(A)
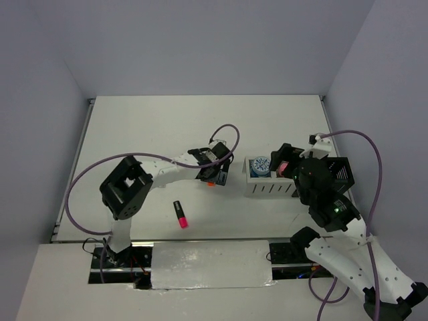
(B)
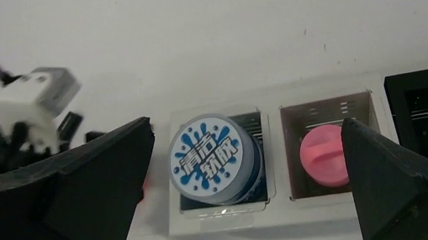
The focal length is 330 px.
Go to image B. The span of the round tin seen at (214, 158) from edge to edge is 69 millimetres.
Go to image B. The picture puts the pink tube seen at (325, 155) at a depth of 225 millimetres.
